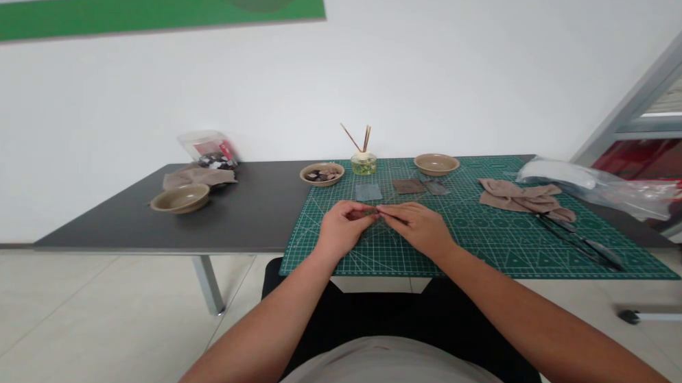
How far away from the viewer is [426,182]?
1.723 feet

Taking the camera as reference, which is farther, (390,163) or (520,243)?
(390,163)

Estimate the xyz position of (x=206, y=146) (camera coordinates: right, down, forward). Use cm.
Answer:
(-41.0, -18.4, 67.9)

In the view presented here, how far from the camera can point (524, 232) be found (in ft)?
1.222

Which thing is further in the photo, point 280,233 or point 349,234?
point 280,233

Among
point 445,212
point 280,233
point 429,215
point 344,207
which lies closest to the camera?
point 429,215

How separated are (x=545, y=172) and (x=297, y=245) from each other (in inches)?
23.41

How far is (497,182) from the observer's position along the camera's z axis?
46.9cm

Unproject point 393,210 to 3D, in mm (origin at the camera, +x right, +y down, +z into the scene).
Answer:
(91, 42, 360)

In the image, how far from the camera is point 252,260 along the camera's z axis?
1222 mm

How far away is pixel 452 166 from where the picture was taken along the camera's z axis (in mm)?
535

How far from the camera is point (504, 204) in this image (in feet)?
1.404

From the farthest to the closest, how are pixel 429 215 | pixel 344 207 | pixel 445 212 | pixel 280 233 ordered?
pixel 280 233
pixel 445 212
pixel 344 207
pixel 429 215

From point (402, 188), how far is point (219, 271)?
1144 mm

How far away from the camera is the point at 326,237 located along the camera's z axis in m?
0.344

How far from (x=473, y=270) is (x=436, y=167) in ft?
1.148

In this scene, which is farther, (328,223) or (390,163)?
(390,163)

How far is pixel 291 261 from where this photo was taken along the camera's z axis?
1.298 ft

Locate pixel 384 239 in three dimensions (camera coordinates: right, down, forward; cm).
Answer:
(8.1, 11.7, 39.7)

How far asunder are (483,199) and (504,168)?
0.200m

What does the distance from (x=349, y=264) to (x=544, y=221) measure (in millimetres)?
379

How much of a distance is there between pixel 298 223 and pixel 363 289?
0.668 meters

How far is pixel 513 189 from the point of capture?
1.445ft
